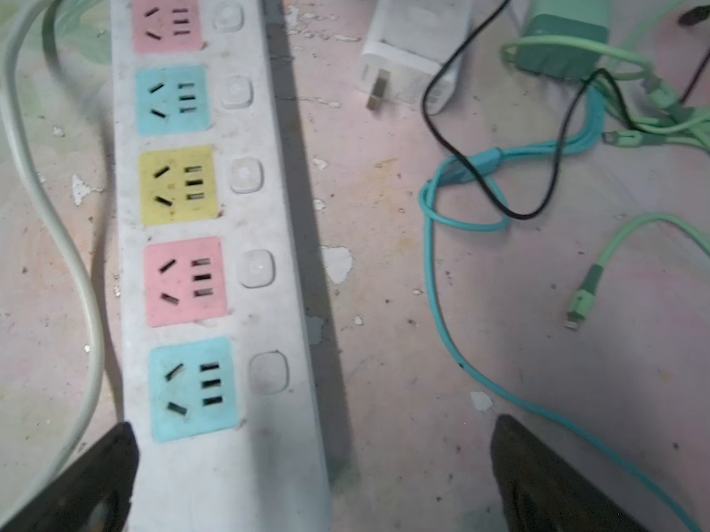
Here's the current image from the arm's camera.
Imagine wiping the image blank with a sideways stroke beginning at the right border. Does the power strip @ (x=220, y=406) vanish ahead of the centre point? no
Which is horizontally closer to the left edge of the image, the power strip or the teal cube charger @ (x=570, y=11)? the power strip
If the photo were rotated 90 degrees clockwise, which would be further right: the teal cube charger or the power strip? the teal cube charger
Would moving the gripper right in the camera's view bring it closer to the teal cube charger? yes
